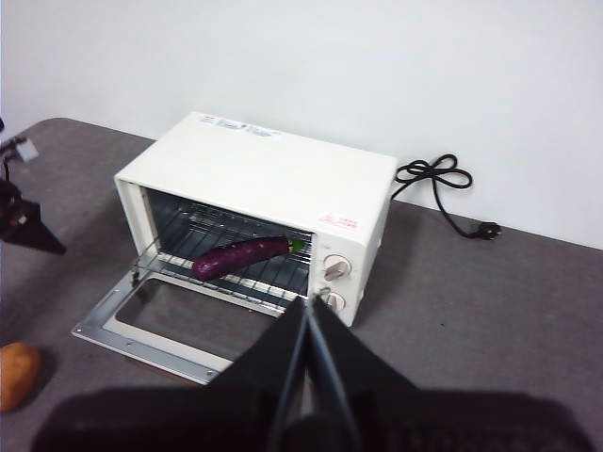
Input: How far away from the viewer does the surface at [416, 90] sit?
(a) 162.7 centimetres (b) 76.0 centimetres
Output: b
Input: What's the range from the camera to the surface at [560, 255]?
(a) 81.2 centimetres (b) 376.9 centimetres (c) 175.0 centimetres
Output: a
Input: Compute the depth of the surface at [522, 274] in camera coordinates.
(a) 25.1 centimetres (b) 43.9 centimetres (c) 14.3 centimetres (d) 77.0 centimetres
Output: d
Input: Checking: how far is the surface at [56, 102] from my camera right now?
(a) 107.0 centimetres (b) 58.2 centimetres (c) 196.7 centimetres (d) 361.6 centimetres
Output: a
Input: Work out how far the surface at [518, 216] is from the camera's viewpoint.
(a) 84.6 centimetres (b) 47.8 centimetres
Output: a
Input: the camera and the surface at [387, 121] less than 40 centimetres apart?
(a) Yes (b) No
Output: b
